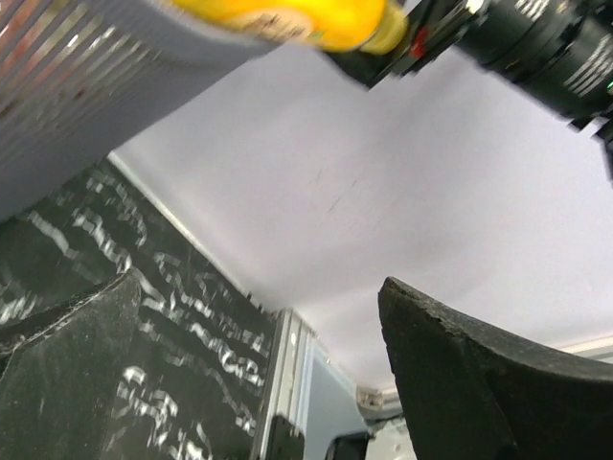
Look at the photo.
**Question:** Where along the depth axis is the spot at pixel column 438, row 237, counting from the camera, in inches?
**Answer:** 23.7 inches

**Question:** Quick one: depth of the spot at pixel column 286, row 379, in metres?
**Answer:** 0.636 metres

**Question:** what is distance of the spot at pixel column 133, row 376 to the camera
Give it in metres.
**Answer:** 0.404 metres

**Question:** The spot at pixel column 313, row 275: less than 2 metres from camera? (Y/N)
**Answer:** Y

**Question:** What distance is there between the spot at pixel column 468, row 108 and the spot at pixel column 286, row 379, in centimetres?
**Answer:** 44.9 centimetres

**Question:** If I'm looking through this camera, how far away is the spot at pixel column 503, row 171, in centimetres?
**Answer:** 53.1 centimetres

